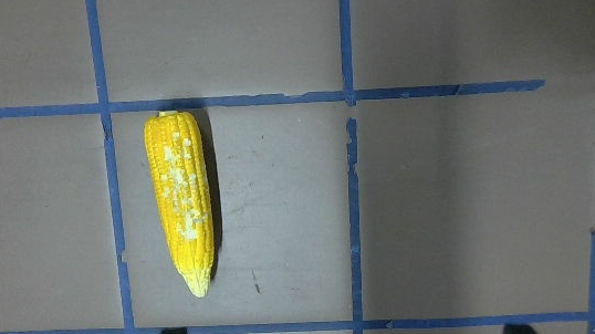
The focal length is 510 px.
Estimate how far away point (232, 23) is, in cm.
47.8
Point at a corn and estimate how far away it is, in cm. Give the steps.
Location: (171, 135)
Edge pixels: (168, 112), (198, 296)
Span in pixels = sqrt((198 - 168)^2 + (296 - 112)^2) = 186 px
True span ≈ 18.0 cm
Depth = focal length * true span / span in pixels = 510 * 18.0 / 186 = 49.4 cm
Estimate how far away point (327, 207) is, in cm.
50.8
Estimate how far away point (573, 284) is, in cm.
51.5
